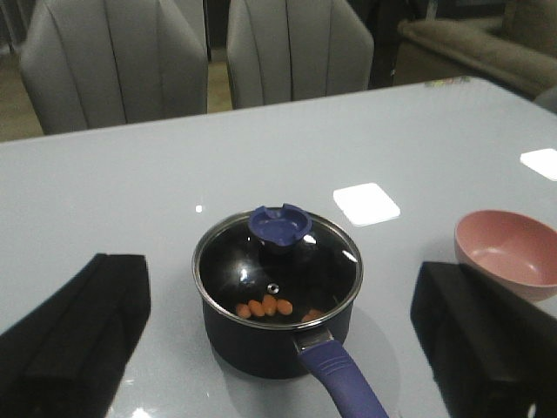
Query: Between point x=263, y=303 and point x=392, y=338, how much farther out is the latter (inches)?
Result: 3.1 inches
Query: Estimate how far from the lens point x=237, y=34 is. Measure in inches.
Result: 48.5 inches
Query: Give me the range from the camera to point x=189, y=97. Measure in inches.
Result: 49.9 inches
Query: Please tell me the depth of point x=326, y=88 as seen from the camera. Measure in inches.
Result: 56.1 inches
Query: Could you work out the distance between point x=79, y=298 and point x=392, y=338 (inches)?
Result: 17.1 inches
